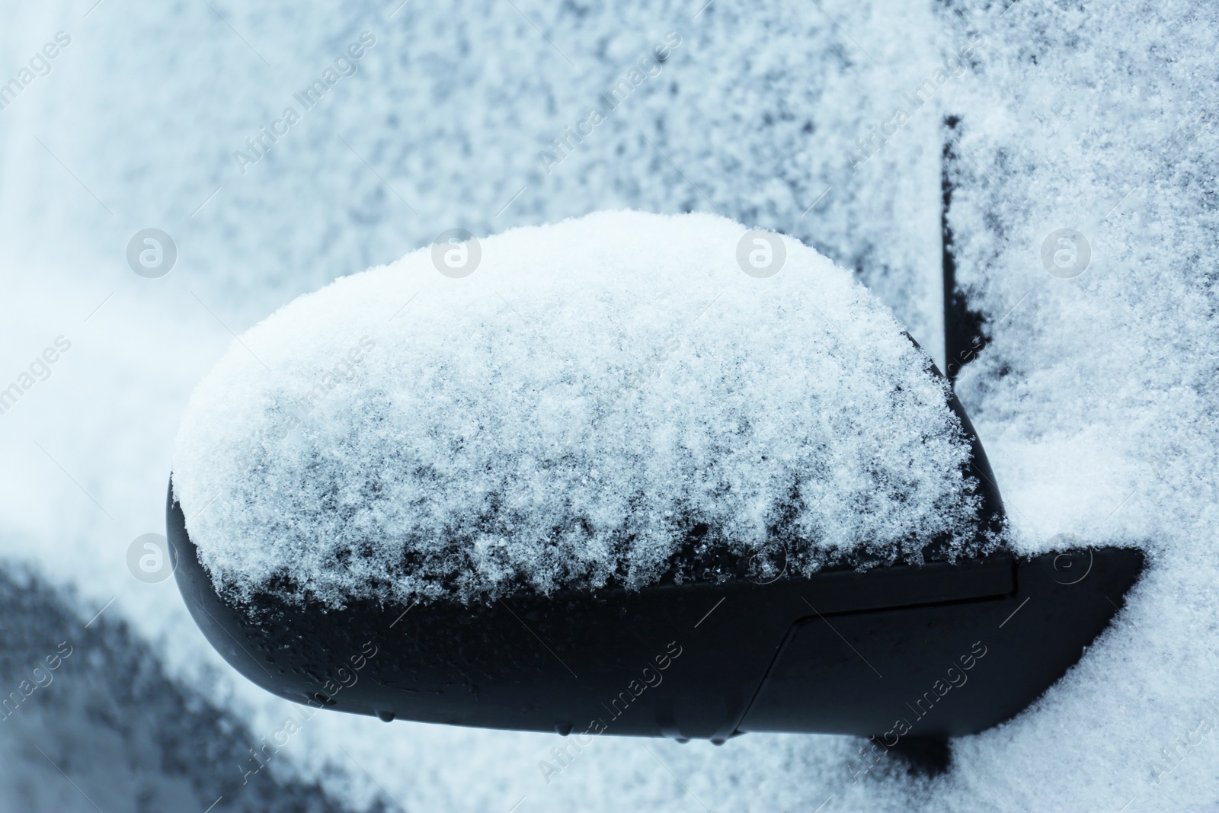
Q1. When you look at this picture and think about how far things are from the camera, which would you say is nearer, the surface at <657, 549> or the surface at <1111, 609>? Tell me briefly.
A1. Should be the surface at <657, 549>.

Q2. Distance between the packed snow cap at <570, 420> and the surface at <679, 372> please
Tell me briefly.
A2. 3 cm or so.

Q3. Distance from the surface at <657, 549> to the surface at <956, 580>? Tell me briefly.
A3. Straight line: 9 cm.

Q4. How far away does the packed snow cap at <570, 420> sit from the point where this was shot? Tell me briefly.
A4. Approximately 26 cm.

Q5. Distance of the surface at <956, 580> from the lens? Tell me briefly.
A5. Approximately 28 cm.

Q6. the camera and the surface at <679, 372> more than 40 cm apart? (yes/no)
A6. no

